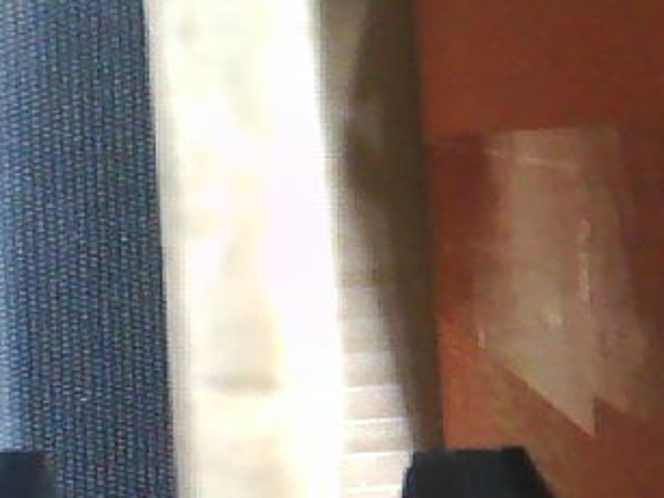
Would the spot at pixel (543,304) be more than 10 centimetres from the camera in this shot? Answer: Yes
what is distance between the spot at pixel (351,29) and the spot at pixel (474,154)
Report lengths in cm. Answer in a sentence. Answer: The straight-line distance between the spot at pixel (351,29) and the spot at pixel (474,154) is 5.6 centimetres.
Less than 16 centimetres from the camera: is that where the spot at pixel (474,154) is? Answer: No
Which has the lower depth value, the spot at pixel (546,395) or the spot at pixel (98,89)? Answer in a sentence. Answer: Comparing the spot at pixel (546,395) and the spot at pixel (98,89), the smaller distance from the camera belongs to the spot at pixel (546,395).
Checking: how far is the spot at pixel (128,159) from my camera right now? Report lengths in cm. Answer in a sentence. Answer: The camera depth at the spot at pixel (128,159) is 25.2 centimetres.
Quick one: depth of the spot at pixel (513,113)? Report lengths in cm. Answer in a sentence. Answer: The spot at pixel (513,113) appears at a camera distance of 19.7 centimetres.
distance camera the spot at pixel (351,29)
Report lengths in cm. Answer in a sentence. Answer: The spot at pixel (351,29) is at a depth of 26.0 centimetres.
